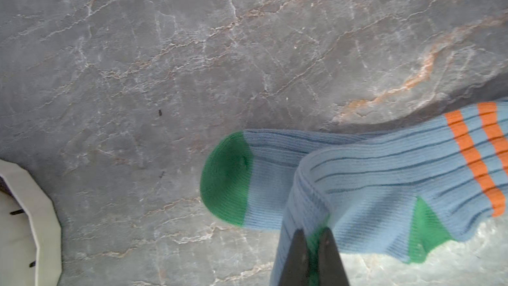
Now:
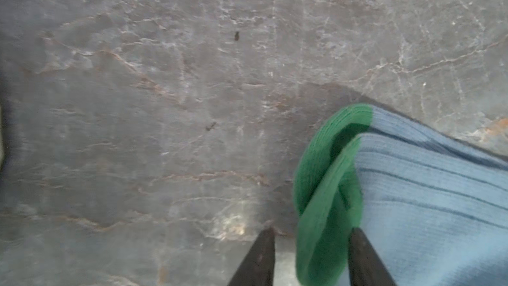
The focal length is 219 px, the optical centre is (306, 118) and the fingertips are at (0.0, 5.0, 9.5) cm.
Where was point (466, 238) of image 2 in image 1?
[341, 206]
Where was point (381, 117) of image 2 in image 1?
[251, 135]
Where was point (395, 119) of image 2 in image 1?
[262, 133]
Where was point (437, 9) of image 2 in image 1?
[281, 42]
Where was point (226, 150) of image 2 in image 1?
[174, 186]
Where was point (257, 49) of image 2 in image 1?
[174, 116]
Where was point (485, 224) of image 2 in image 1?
[351, 191]
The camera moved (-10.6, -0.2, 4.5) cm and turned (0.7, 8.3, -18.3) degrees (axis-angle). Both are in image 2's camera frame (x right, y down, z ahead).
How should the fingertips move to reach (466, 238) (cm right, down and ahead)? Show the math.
In image 1: (341, 206)
Lens distortion: small
With the camera's turn undone = (341, 206) rotated by (-0.7, -8.3, 18.3) degrees = (280, 210)
Parallax in x = 280 - 466 = -186 px
Pixels from centre = 280 - 306 = -26 px
Depth = (focal length · move right - pixels from centre · move ahead) / parallax = (219 · (-10.6) - (-26) · 4.5) / (-186) = (-2321.4 - (-117)) / (-186) = -2204.4 / (-186) = 11.9 cm
Right of the camera ≈ 8.8 cm
Down from the camera ≈ 6.2 cm
From the fingertips = (right, down, depth) - fingertips = (8.8, 6.2, 11.9) - (0.0, 5.0, 9.5) = (8.8, 1.2, 2.4) cm
Between the fingers? no
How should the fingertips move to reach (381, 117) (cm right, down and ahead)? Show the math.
In image 1: (251, 135)
Lens distortion: small
With the camera's turn undone = (251, 135) rotated by (-0.7, -8.3, 18.3) degrees = (213, 114)
Parallax in x = 213 - 381 = -168 px
Pixels from centre = 213 - 306 = -93 px
Depth = (focal length · move right - pixels from centre · move ahead) / parallax = (219 · (-10.6) - (-93) · 4.5) / (-168) = (-2321.4 - (-418.5)) / (-168) = -1902.9 / (-168) = 11.3 cm
Right of the camera = (x - centre x) · depth / focal length = (381 - 306) · 11.3 / 219 = 3.9 cm
Down from the camera = (y - centre y) · depth / focal length = (117 - 118) · 11.3 / 219 = -0.1 cm
From the fingertips = (right, down, depth) - fingertips = (3.9, -0.1, 11.3) - (0.0, 5.0, 9.5) = (3.9, -5.1, 1.8) cm
Between the fingers? no
